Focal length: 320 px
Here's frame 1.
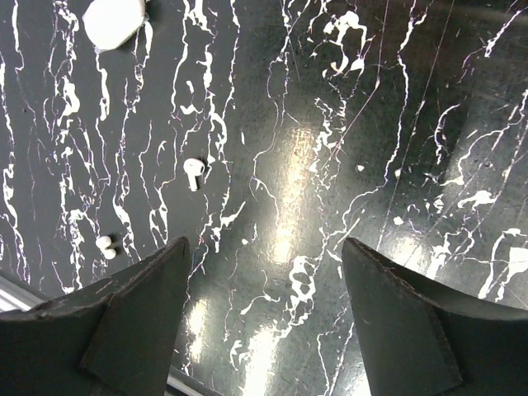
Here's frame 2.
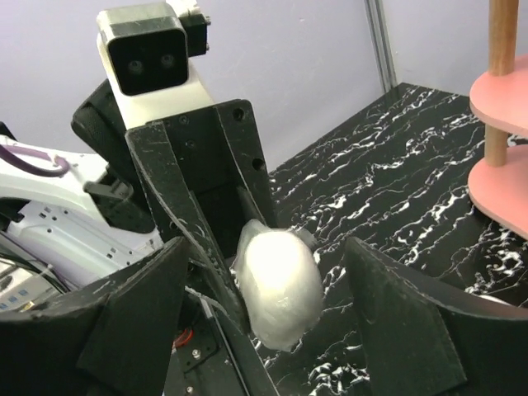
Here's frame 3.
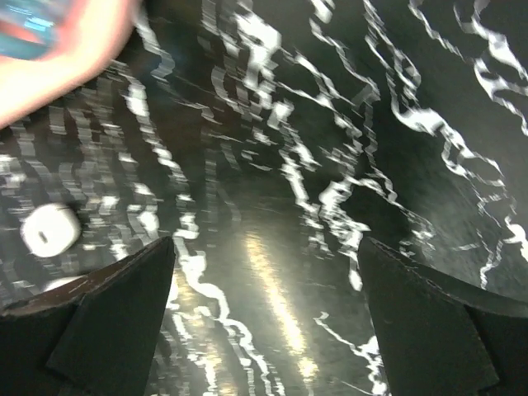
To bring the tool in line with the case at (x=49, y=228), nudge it left.
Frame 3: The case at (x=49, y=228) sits 31 cm from the camera.
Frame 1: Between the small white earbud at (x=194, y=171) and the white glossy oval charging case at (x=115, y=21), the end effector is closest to the small white earbud.
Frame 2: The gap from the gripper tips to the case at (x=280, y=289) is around 4 cm.
